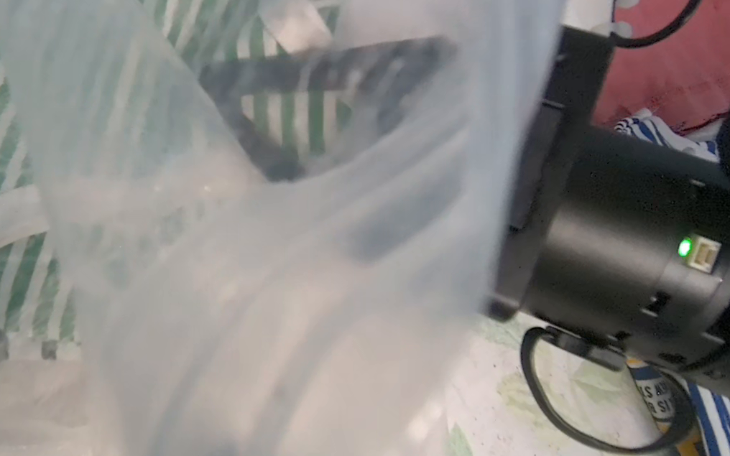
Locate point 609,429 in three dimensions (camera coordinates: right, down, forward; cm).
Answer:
(12.8, 10.2, 33.7)

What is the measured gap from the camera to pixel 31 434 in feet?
0.56

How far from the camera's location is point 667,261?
0.14 m

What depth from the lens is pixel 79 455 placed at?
17.9 centimetres

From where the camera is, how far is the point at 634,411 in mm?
350

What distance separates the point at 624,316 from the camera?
14.3 cm

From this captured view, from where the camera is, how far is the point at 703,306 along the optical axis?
0.14 meters

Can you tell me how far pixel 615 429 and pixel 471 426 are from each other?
9.8 cm

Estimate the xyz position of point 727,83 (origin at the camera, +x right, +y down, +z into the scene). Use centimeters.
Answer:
(26.8, -11.0, 44.9)

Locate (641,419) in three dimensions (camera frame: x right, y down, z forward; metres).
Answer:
(0.150, 0.099, 0.351)

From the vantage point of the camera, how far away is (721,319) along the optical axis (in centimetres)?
14.2

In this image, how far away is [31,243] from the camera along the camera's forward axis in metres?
0.17

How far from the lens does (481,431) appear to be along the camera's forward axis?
0.29m
